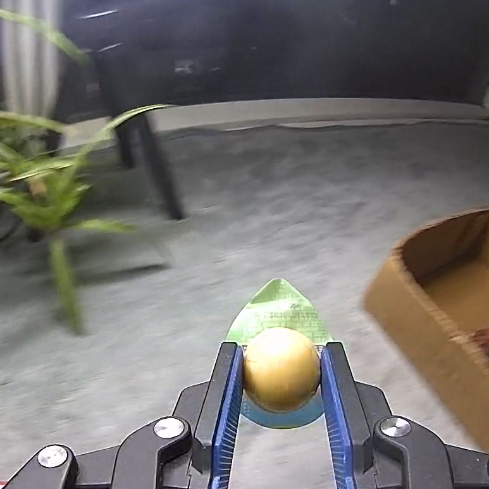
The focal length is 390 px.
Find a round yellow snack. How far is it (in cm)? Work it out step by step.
Location: (280, 359)
Endpoints: (281, 328), (281, 412)
Size in pixels = 412 − 328 = 84 px
Real size ≈ 2.6 cm
Depth = focal length × real size ÷ size in pixels = 390 × 2.6 ÷ 84 = 12.1 cm
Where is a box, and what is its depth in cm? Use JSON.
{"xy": [466, 274], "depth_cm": 34.2}
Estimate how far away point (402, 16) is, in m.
0.502
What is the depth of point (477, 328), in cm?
29.5
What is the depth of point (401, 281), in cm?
24.1
